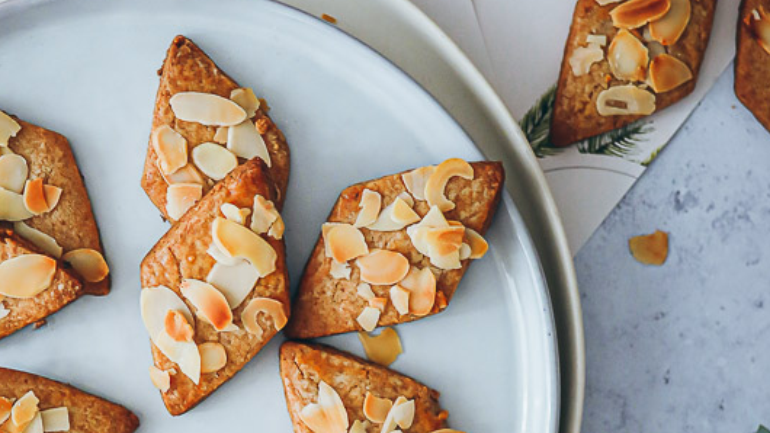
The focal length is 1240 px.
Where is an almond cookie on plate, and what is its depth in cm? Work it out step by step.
Pixel: (215, 286)
Edges: (175, 413), (257, 160)
Span in the image = sqrt((257 - 175)^2 + (413 - 160)^2) = 266 px
Physical span ≈ 6.8 cm
Depth = focal length * physical span / span in the image = 1240 * 6.8 / 266 = 31.7 cm
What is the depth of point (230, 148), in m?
0.322
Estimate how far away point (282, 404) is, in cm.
33.3
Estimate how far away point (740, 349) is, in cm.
36.6
